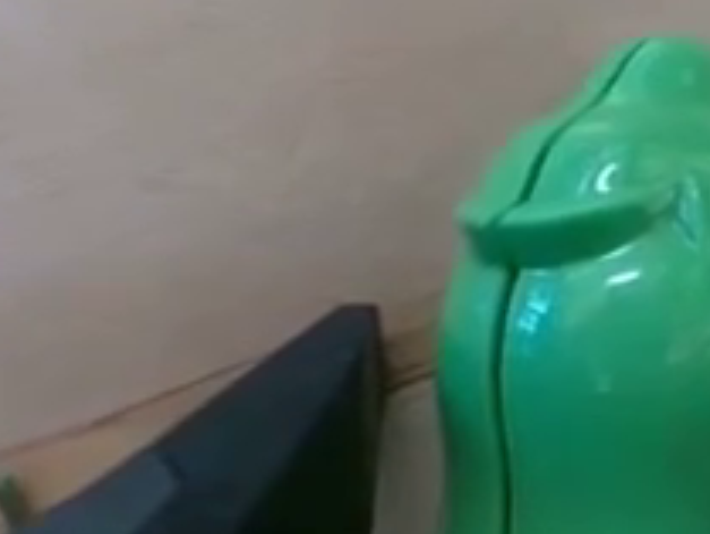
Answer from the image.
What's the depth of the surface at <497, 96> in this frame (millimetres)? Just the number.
110
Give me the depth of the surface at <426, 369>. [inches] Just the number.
4.5
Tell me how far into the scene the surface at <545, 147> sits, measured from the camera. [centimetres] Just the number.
9.2
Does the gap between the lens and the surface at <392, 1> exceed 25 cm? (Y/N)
N
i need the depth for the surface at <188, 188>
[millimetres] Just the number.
113
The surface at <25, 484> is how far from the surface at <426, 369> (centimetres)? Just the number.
4.2
